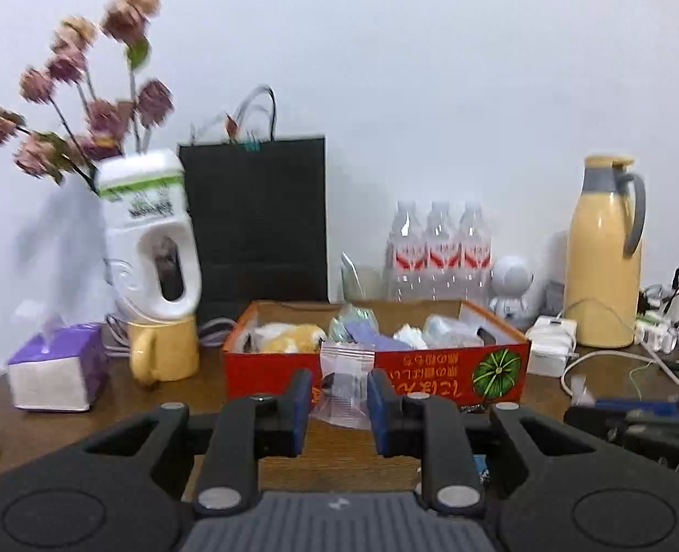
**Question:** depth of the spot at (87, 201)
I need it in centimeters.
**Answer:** 71.4

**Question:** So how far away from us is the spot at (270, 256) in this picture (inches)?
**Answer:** 24.9

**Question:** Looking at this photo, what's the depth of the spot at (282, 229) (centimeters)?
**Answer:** 62.8

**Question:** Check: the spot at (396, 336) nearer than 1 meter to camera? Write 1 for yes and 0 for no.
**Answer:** 1

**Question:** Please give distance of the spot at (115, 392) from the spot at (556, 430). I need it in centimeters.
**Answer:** 48.5

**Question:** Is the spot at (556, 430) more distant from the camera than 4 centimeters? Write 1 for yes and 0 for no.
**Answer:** 1

